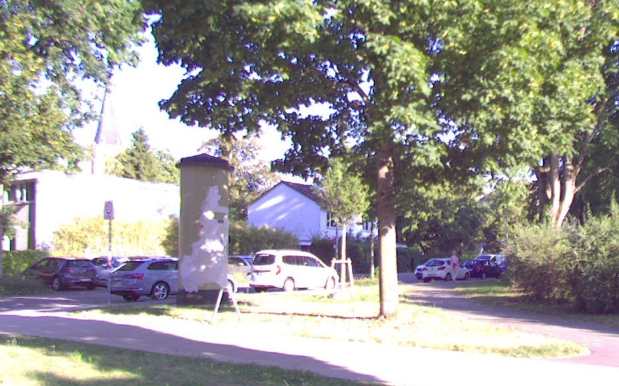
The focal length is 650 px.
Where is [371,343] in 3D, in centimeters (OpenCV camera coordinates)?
(101, 238, 1054)

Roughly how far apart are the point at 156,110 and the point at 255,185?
63.2m

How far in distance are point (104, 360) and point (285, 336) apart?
316 cm

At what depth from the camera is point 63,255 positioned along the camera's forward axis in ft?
124

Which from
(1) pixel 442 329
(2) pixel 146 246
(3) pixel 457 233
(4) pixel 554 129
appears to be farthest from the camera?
(3) pixel 457 233

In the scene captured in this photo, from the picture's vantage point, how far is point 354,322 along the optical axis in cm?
1295

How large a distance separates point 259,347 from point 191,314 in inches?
276

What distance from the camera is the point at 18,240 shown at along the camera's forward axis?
141ft

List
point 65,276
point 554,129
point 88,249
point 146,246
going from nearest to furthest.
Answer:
point 554,129 < point 65,276 < point 88,249 < point 146,246

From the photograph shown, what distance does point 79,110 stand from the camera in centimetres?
3820

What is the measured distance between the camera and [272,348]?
10.2 metres

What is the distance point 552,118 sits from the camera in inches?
413

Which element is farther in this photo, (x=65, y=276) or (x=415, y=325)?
(x=65, y=276)

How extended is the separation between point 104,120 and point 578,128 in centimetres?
3273

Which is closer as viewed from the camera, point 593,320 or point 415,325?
point 415,325

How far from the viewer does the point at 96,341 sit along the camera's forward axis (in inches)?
466

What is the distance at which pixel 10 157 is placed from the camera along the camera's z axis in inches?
1113

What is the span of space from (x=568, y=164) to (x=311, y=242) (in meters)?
32.3

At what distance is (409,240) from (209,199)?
5247cm

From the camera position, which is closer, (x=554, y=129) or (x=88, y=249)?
(x=554, y=129)

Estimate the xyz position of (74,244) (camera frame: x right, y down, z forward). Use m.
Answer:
(-12.36, 2.80, 38.00)

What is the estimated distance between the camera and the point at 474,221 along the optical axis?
226 ft

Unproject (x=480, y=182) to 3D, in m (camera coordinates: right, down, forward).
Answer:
(3.35, -0.22, 12.61)
